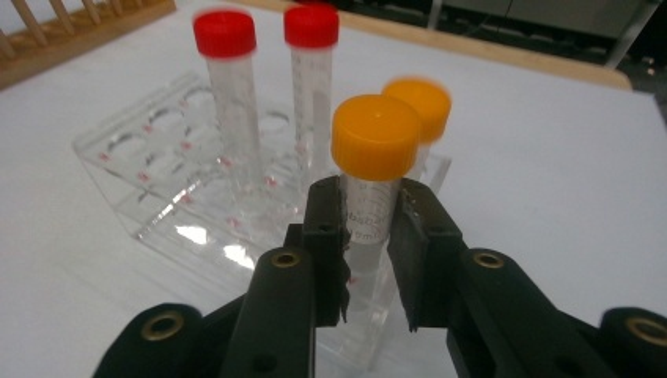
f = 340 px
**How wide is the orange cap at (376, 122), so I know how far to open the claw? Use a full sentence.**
The breadth of the orange cap at (376, 122) is about 16 millimetres.

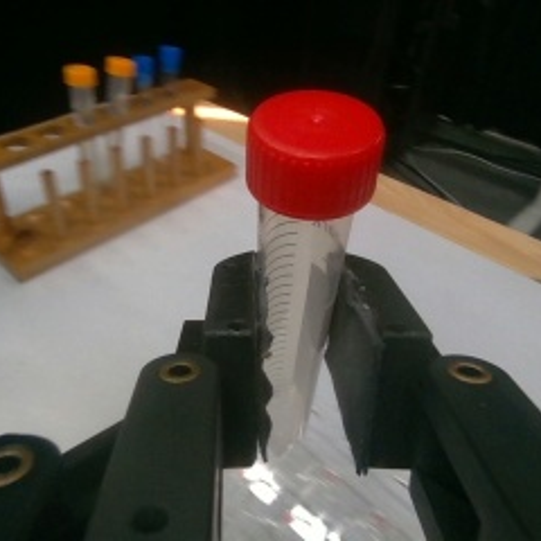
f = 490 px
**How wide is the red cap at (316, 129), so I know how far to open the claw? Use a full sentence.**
The breadth of the red cap at (316, 129) is about 16 millimetres.

